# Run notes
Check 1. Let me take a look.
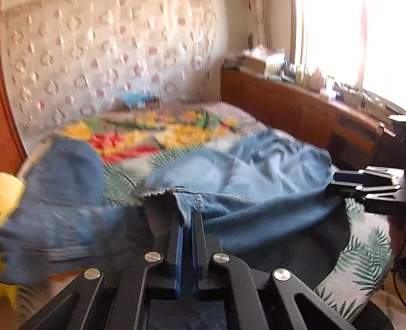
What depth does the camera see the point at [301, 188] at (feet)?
1.1ft
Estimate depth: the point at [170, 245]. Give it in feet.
0.3ft
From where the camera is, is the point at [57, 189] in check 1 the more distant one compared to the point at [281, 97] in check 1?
No
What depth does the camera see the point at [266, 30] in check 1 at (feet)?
5.8ft
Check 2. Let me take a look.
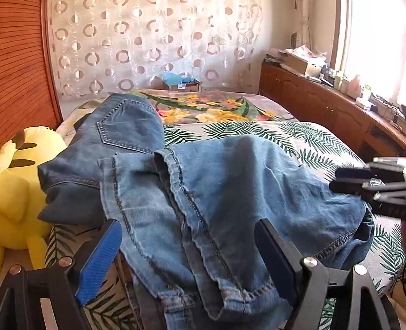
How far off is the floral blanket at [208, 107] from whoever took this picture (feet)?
4.1ft
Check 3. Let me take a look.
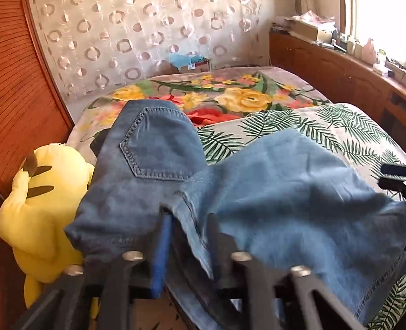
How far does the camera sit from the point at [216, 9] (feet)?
4.9ft
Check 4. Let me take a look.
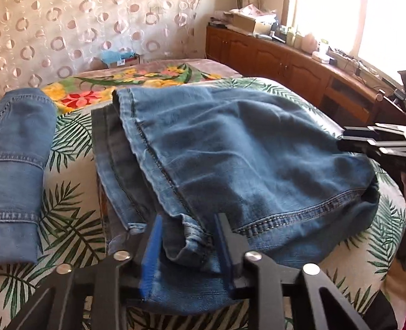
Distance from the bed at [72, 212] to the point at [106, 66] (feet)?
6.2ft
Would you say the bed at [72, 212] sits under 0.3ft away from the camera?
No
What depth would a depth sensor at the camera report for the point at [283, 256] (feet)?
0.4ft
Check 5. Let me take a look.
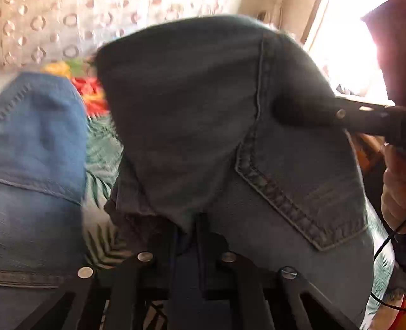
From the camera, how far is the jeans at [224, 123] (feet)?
0.3ft
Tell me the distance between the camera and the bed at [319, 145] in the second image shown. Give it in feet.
1.4ft
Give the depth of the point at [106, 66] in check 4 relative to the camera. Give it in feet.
5.1ft
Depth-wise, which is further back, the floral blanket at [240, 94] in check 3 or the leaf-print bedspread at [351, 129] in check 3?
The floral blanket
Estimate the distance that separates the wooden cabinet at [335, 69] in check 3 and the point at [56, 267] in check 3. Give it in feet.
6.4ft
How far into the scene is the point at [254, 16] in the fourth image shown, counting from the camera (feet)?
4.7ft
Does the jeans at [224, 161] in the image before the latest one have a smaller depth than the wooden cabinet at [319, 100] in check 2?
Yes
